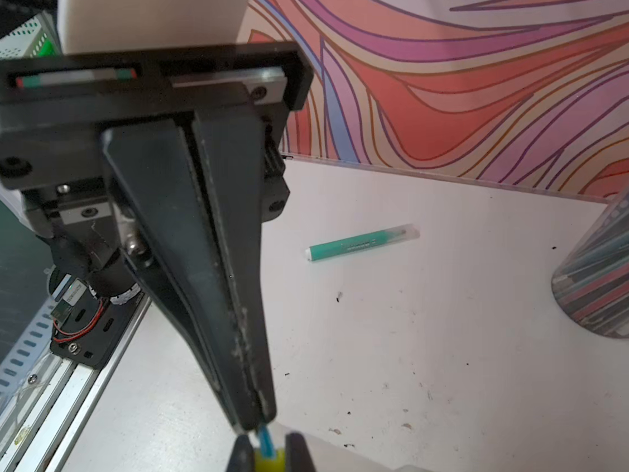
Give me the depth of the spot at [581, 286]. Answer in a sentence.
Answer:
The camera is separated from the spot at [581, 286] by 39.8 cm.
By how much does the camera's distance to the spot at [436, 158] exceed its distance to the spot at [202, 301]? Answer in a sentence.
Answer:
Relative to the camera, the spot at [436, 158] is deeper than the spot at [202, 301] by 48.1 cm.
Can you tell me whether the spot at [387, 189] or the spot at [150, 117] is closer to the camera? Answer in a sentence.
Answer:
Between the spot at [387, 189] and the spot at [150, 117], the one more in the foreground is the spot at [150, 117].
Looking at this photo, what's the depth of the spot at [455, 460]? Answer in a sentence.
Answer:
The picture puts the spot at [455, 460] at a depth of 33.6 cm.
how far between the spot at [202, 301] and the spot at [455, 460]
Answer in a sentence.
Answer:
In the real scene, the spot at [202, 301] and the spot at [455, 460] are separated by 32.4 cm, point to point.
Report the depth value at the spot at [462, 289]. Answer in a sentence.
Answer:
From where the picture was taken, the spot at [462, 289] is about 43.4 cm away.
Checking: how far is the spot at [150, 117] from the spot at [436, 158]? Answer in a sentence.
Answer:
Between the spot at [150, 117] and the spot at [436, 158], the distance is 53.0 cm.
